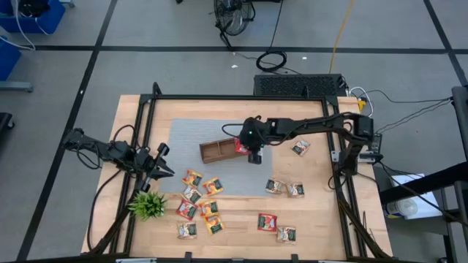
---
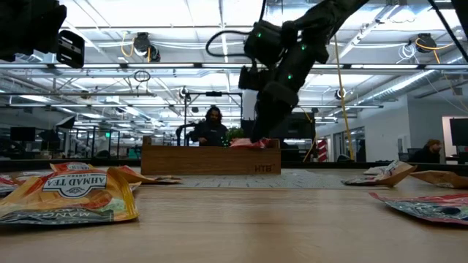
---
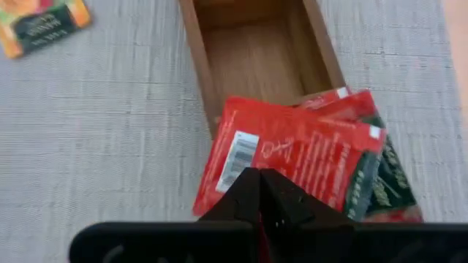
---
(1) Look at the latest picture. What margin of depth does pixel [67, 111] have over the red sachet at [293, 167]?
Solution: 7.4 cm
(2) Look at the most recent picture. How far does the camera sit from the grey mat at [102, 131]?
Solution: 16.8 cm
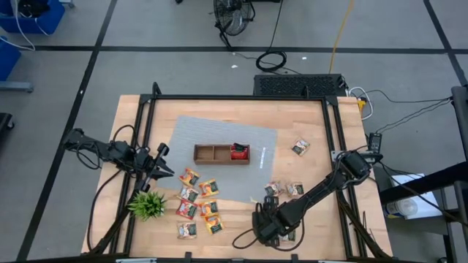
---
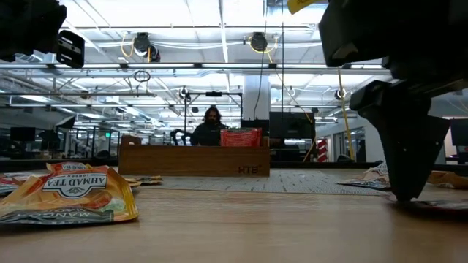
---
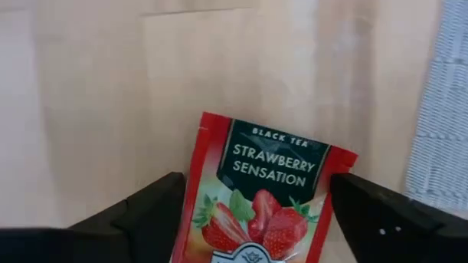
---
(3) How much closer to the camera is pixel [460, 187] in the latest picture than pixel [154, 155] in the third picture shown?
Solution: 5.2 cm
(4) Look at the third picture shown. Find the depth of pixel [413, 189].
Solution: 16.8 cm
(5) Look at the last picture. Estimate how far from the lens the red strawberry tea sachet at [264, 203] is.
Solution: 10.3 cm
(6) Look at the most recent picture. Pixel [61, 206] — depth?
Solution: 11.3 cm
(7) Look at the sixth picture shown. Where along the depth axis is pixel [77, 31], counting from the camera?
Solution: 10.0 cm
